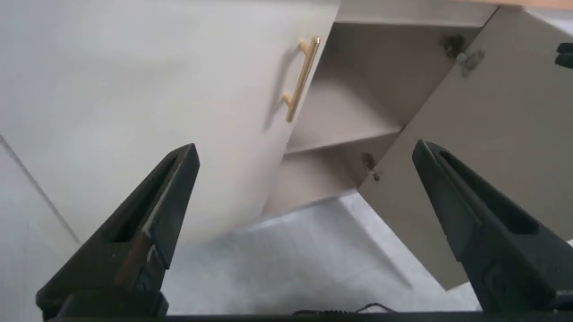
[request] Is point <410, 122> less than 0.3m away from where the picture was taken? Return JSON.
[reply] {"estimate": false}
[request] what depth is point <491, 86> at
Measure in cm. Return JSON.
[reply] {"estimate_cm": 57.6}
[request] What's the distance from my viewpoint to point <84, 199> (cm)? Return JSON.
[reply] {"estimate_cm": 44.7}
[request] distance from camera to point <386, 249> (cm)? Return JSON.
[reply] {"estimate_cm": 100.8}
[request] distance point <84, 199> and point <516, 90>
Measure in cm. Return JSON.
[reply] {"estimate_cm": 78.1}
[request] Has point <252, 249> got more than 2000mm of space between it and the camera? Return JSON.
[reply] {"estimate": false}
